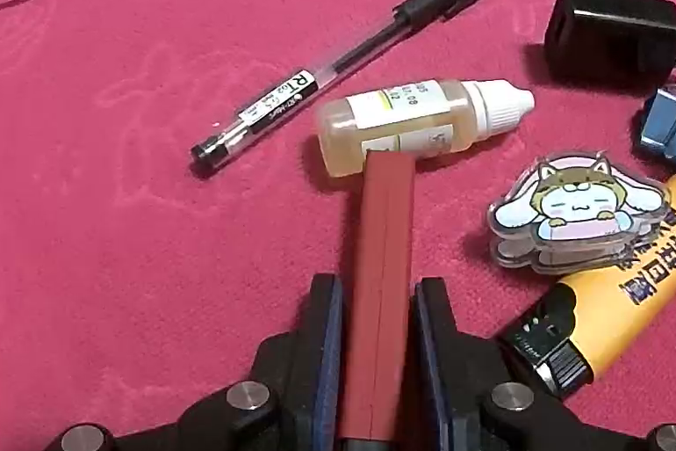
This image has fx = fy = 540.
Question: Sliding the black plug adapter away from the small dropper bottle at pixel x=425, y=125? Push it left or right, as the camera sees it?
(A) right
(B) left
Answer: A

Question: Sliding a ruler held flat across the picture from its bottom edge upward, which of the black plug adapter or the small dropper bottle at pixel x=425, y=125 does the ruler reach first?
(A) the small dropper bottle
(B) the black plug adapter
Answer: A

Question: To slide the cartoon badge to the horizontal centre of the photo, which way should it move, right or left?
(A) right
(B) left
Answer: B

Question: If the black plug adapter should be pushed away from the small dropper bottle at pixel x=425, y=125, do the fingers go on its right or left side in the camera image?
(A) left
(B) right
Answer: A

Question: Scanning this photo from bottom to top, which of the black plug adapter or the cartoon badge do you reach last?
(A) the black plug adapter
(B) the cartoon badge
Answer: A

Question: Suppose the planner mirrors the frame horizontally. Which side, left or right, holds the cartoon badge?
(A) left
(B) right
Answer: A

